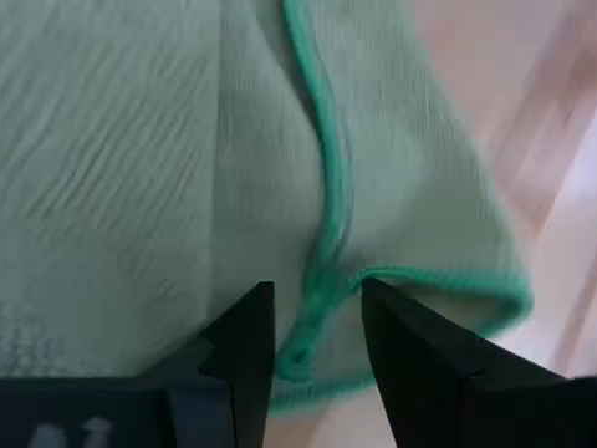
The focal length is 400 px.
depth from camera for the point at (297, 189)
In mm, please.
It's about 120 mm away.
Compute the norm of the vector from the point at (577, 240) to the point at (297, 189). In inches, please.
Roughly 5.7 in.
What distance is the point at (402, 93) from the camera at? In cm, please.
Its depth is about 14.4 cm.
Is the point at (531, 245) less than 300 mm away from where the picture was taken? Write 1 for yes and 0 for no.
1
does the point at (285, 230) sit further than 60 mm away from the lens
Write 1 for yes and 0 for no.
1
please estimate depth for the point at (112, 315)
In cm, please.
The point at (112, 315) sits about 9.6 cm away.
